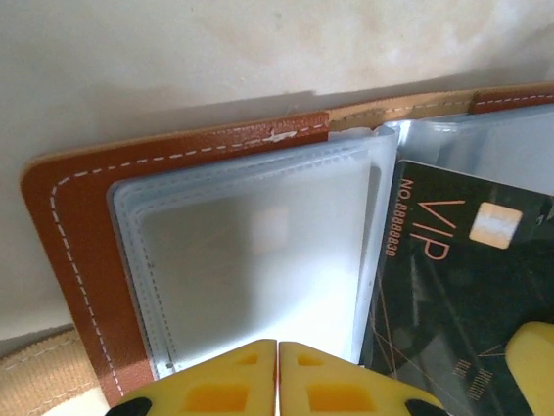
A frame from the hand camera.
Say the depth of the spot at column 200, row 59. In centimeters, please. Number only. 6.8
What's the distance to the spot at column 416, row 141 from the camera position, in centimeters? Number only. 9.4
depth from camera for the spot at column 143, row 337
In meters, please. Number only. 0.086
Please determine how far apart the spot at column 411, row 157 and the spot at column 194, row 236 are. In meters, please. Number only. 0.056
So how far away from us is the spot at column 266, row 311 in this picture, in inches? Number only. 3.8
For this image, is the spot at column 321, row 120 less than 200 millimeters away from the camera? Yes.
